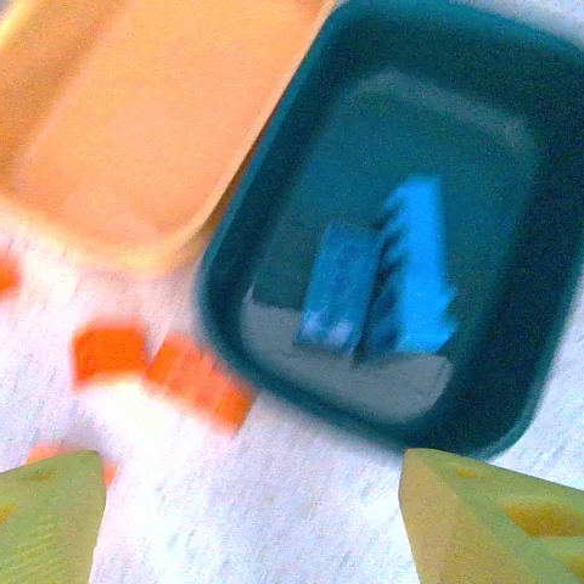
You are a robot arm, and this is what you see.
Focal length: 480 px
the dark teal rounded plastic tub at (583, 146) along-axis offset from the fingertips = 7.9 inches.
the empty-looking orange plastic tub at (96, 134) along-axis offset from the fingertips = 10.3 inches.
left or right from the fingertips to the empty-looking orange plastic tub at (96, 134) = Left.
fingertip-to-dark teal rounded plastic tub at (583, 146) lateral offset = Right by 7.2 inches.
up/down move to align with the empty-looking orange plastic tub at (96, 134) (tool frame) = Up by 1.2 inches.
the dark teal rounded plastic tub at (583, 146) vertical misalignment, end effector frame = Up by 1.3 inches.
